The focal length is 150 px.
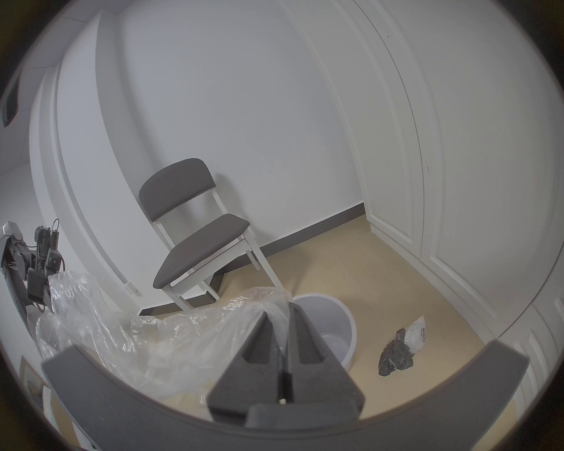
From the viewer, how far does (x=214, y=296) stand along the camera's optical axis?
0.854 meters

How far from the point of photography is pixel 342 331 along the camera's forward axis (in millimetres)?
376

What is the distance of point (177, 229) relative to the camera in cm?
78.6

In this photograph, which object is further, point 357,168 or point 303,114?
point 303,114

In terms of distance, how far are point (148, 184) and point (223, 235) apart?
1.738 feet

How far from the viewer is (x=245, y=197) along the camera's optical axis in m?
0.899

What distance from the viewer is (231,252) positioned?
1.625ft

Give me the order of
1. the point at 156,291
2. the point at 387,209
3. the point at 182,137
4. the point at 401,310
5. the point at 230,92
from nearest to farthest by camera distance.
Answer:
the point at 401,310 < the point at 387,209 < the point at 230,92 < the point at 182,137 < the point at 156,291

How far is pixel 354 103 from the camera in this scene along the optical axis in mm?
434

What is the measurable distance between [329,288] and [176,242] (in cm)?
80.9

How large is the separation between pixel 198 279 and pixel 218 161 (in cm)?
65.4

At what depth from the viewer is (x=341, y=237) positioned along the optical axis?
3.005 feet

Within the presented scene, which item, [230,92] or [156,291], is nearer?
[230,92]

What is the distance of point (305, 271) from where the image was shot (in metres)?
0.802

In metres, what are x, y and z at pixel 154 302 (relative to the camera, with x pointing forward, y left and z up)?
(0.874, 0.972, -0.590)

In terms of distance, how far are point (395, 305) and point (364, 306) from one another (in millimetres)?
115

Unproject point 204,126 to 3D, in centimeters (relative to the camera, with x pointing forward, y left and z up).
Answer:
(70.7, 43.4, 55.6)

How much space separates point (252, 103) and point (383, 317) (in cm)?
114.9

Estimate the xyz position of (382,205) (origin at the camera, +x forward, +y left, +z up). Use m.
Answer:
(0.595, -0.445, 0.087)

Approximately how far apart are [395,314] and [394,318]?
0.057ft

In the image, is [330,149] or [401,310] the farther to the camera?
[330,149]

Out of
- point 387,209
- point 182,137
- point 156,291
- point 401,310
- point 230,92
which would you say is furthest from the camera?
point 156,291

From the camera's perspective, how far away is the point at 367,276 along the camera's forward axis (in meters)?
0.600
